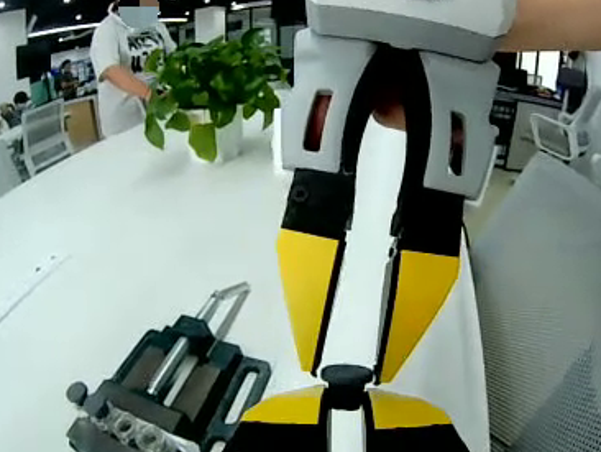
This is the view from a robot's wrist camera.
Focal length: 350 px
Input: What depth would a depth sensor at the camera report for the spot at column 447, row 20? A rough figure will do. Use a full sentence.
Output: The spot at column 447, row 20 is at a depth of 97mm.
Input: Need depth of the spot at column 55, row 125 from the camera. A rough figure will do. Use a full sentence.
Output: From the viewpoint of this photo, the spot at column 55, row 125 is 2527mm away.
Input: Tell me the distance from the viewpoint to the spot at column 179, row 129. A rough figure will do. Use a full sentence.
Output: Relative to the camera, the spot at column 179, row 129 sits at a depth of 698mm.
Input: Estimate how far from the lens the spot at column 253, row 133 is. A rough figure will do. Use a full sentence.
Output: Measured from the camera, the spot at column 253, row 133 is 975mm away.
Input: What's the z-distance of the spot at column 539, row 234 from the camera? A rough figure will do. Use a full sentence.
Output: The camera is separated from the spot at column 539, row 234 by 288mm.
Input: Check which of the spot at column 496, row 216 and the spot at column 286, row 276 is farther from the camera. Use a full sentence.
Output: For the spot at column 496, row 216 versus the spot at column 286, row 276, the deeper object is the spot at column 496, row 216.
Input: what's the real distance the spot at column 447, row 20 to the spot at column 179, row 129
A rough figure will do. Use a full sentence.
Output: The actual distance between the spot at column 447, row 20 and the spot at column 179, row 129 is close to 691mm.
